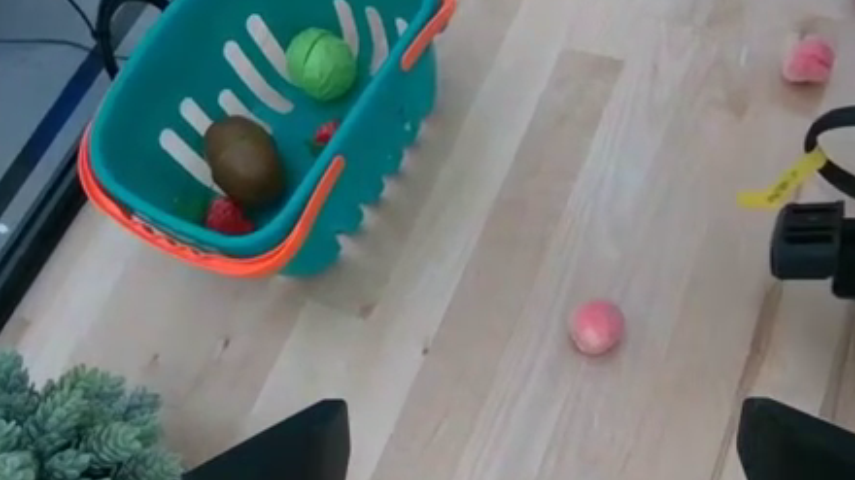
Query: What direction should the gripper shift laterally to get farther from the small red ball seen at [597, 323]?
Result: left
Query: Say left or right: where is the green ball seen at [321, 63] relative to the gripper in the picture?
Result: left
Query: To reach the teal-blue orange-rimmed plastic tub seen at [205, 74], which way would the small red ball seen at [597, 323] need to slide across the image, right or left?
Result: left
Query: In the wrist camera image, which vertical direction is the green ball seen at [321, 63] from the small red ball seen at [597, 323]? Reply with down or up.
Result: up
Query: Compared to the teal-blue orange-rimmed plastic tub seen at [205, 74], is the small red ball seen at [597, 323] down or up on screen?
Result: down
